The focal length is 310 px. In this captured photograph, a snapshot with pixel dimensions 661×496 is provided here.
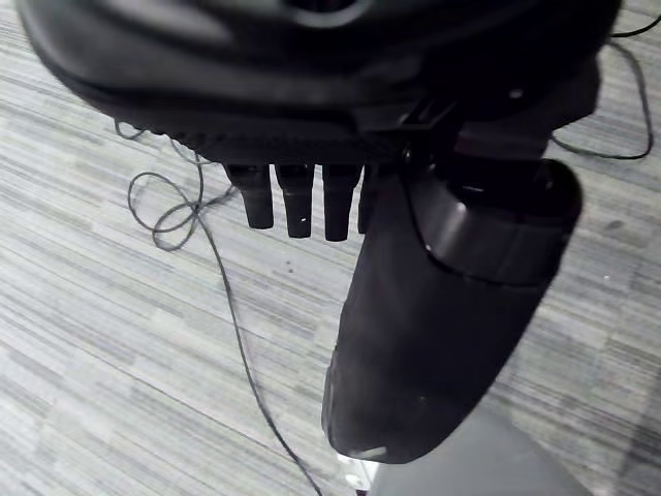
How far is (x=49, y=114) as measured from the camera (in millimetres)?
746

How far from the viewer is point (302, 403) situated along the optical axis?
607 millimetres

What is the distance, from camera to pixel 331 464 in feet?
1.94

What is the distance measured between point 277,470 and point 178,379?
26.9cm

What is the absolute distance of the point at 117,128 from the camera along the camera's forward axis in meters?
0.72

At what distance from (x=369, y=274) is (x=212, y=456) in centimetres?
71.9

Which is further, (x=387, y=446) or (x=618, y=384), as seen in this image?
(x=618, y=384)

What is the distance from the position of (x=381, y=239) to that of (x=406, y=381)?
0.121 ft

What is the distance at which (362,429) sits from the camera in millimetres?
91

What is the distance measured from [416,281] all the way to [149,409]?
30.70 inches

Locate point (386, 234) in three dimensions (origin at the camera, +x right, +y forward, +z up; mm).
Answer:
(9, 68, 6)

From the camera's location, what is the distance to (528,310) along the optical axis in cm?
6.0

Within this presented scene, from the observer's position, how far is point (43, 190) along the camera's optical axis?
0.73 m

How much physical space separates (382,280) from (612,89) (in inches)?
33.21

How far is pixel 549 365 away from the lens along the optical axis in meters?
0.58

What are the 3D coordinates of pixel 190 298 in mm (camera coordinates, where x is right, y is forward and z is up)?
(-324, 655, -77)

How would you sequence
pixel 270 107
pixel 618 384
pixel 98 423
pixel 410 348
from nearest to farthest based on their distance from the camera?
pixel 270 107 → pixel 410 348 → pixel 618 384 → pixel 98 423

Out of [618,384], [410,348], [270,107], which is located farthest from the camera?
[618,384]

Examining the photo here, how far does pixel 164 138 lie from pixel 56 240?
0.34 m

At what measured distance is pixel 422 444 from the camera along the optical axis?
87 mm

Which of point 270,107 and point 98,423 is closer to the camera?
point 270,107

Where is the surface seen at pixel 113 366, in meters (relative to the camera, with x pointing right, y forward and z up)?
(-0.495, 0.665, -0.223)

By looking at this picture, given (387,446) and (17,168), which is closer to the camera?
(387,446)
